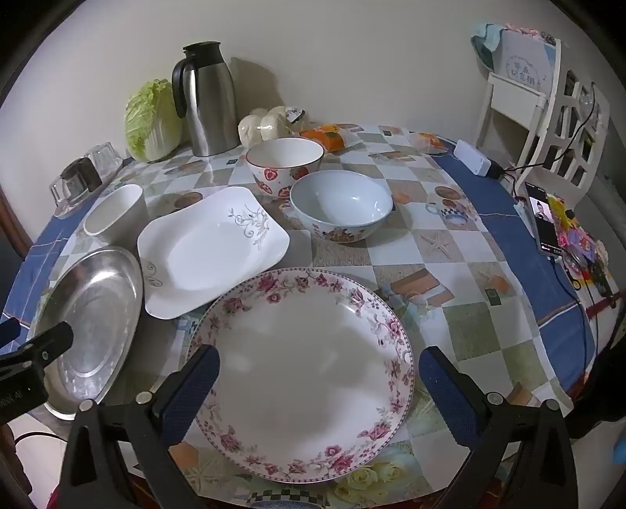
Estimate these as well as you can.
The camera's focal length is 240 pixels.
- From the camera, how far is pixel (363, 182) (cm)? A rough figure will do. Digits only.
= 29
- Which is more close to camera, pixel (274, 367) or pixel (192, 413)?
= pixel (192, 413)
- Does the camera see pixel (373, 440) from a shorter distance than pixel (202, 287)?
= yes
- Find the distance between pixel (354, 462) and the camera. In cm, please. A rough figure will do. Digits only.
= 13
